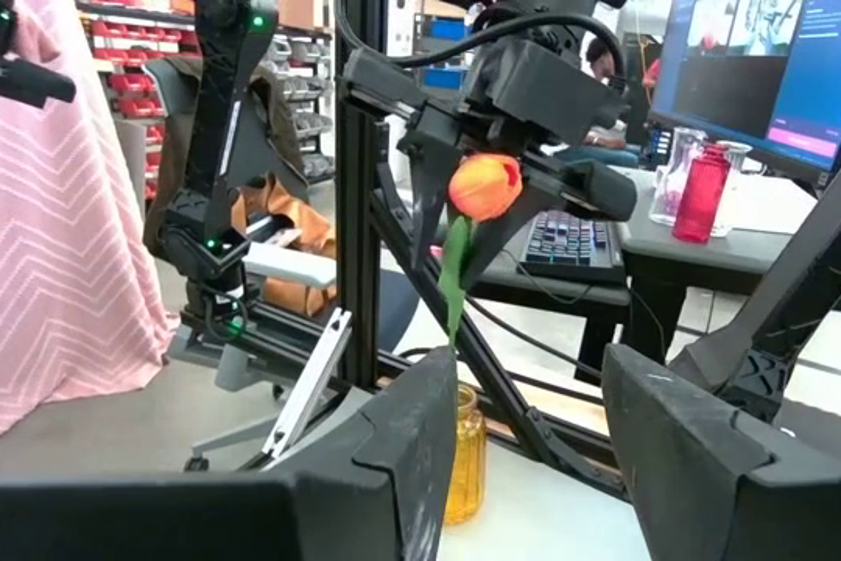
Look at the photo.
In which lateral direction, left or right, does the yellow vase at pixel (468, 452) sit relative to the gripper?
left
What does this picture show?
A black robot gripper holds an orange artificial flower above a small amber glass vase on a white surface, with other robot arms, a desk and storage shelves around it.
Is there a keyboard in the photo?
Yes, there is a keyboard on the desk.
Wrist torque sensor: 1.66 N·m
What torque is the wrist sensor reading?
1.66 N·m
